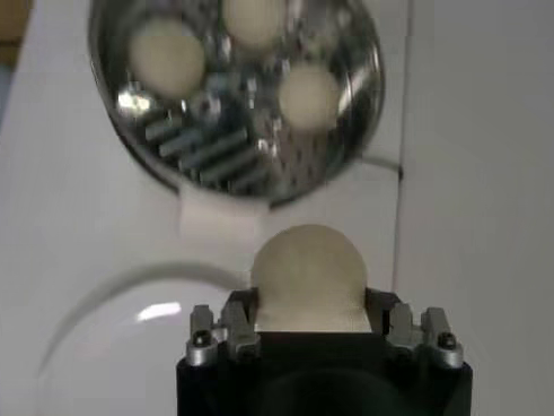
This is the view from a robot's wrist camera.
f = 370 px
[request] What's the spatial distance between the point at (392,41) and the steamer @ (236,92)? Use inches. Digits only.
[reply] 15.8
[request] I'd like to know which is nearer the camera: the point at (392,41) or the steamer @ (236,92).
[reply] steamer @ (236,92)
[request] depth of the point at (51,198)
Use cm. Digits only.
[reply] 49.7
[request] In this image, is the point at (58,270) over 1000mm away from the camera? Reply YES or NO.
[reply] NO
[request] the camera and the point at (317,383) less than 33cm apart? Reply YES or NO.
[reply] YES
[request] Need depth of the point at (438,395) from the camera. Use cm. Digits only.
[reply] 12.7
